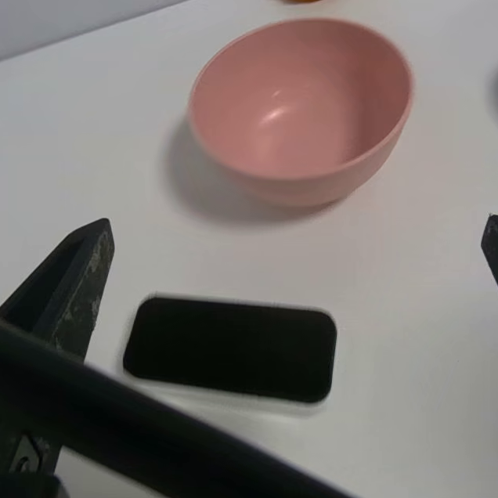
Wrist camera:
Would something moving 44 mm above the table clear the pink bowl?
No
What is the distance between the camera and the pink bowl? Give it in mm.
Roughly 395 mm
